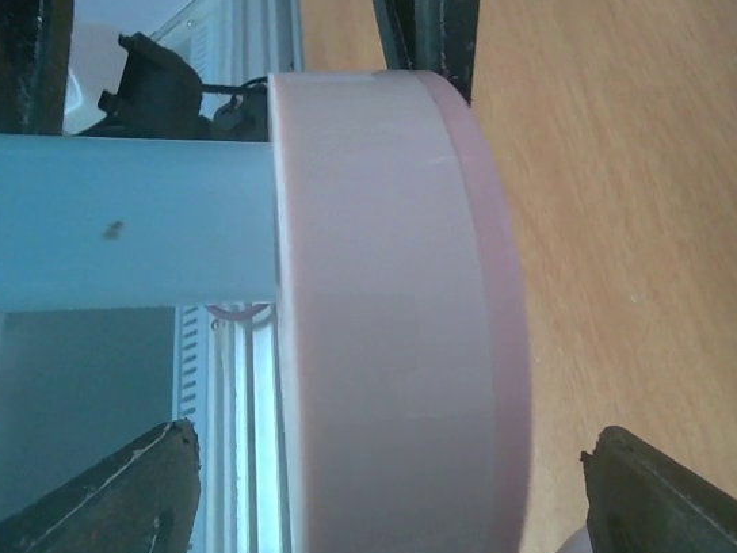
- the depth at pixel column 320, row 296?
- 6.3 centimeters
- the depth at pixel column 420, row 80?
- 8.5 centimeters
- the depth at pixel column 569, row 69?
- 33.5 centimeters
- the depth at pixel column 41, row 408?
- 57.1 centimeters
